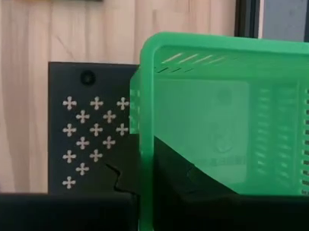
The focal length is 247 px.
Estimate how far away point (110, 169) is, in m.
0.071
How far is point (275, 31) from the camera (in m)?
1.246
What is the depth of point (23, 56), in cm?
26.4
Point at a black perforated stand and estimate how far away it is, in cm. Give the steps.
Position in the image: (84, 135)
Edge pixels: (48, 127), (129, 127)
Span in the image = 129 - 48 = 81 px
Actual span ≈ 4.8 cm
Depth = focal length * actual span / span in the image = 247 * 4.8 / 81 = 14.6 cm
